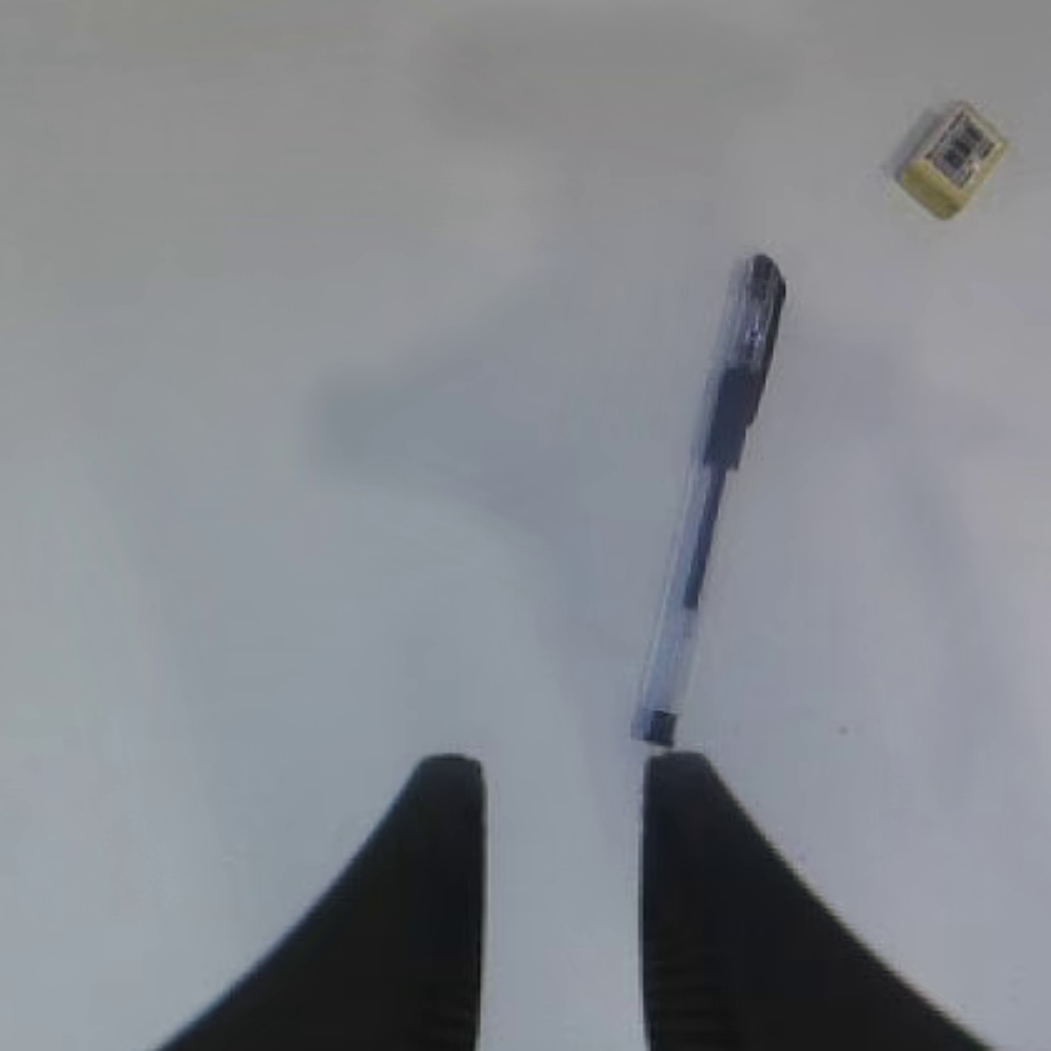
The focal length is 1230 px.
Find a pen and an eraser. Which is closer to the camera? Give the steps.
Pen: pixel (711, 524), depth ≈ 35.2 cm
Eraser: pixel (957, 153), depth ≈ 39.1 cm
Depths: 35.2 < 39.1
Answer: pen
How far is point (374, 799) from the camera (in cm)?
31.3
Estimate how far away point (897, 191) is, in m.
0.395
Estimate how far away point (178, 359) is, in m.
0.322
